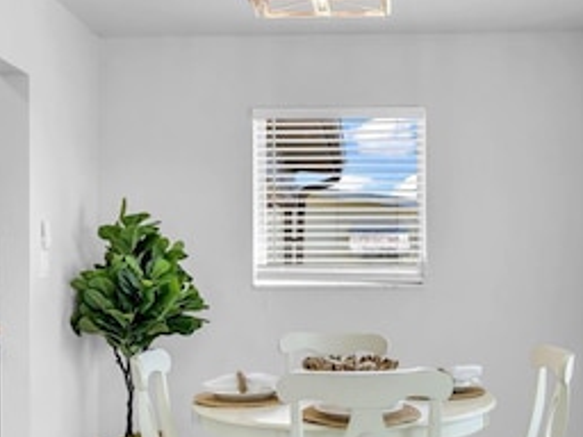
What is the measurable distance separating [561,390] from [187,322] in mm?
2174

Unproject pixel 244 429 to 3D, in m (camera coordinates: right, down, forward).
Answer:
(-0.15, 0.66, 2.65)

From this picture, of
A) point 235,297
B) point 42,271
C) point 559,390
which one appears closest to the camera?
point 559,390

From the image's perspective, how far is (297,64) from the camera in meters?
5.01

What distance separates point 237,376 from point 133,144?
2233mm

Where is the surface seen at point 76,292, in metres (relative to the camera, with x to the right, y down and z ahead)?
(-1.12, 0.40, 4.54)

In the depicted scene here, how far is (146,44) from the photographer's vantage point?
5098 millimetres

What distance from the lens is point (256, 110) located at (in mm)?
5009

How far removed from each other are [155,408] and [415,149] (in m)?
2.25

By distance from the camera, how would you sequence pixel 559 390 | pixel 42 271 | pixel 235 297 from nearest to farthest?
pixel 559 390 → pixel 42 271 → pixel 235 297

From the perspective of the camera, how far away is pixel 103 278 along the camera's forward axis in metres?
4.35

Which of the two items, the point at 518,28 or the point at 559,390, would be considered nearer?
the point at 559,390

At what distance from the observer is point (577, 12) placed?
452cm

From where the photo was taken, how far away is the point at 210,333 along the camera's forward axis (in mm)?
4931

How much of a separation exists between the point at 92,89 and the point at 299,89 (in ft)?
3.82

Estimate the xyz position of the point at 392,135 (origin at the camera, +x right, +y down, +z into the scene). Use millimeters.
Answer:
(588, -470, 4947)

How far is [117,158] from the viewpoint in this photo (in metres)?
5.07

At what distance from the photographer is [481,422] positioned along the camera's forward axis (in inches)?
110

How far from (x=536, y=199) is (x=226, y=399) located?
254cm

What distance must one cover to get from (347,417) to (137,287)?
6.47 feet

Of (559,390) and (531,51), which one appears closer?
(559,390)

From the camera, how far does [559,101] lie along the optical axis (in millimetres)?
4851
